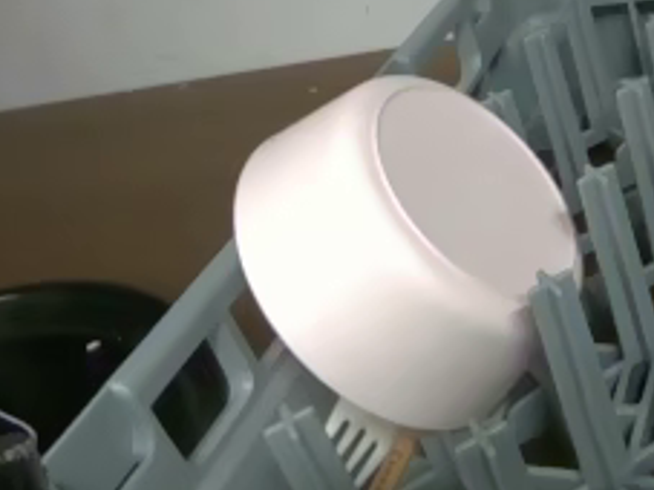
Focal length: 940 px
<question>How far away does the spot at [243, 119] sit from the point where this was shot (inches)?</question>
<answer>About 26.6 in from the camera.</answer>
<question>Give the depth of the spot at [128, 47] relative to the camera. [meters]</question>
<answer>The spot at [128, 47] sits about 0.792 m away.</answer>
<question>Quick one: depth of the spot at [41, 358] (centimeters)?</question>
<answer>I'd say 50.0 cm.</answer>
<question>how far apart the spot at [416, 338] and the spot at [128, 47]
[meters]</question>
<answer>Roughly 0.592 m.</answer>
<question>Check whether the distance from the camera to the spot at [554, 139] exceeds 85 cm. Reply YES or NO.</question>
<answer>NO</answer>
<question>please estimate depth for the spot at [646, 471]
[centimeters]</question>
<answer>The depth is 28.1 cm.</answer>
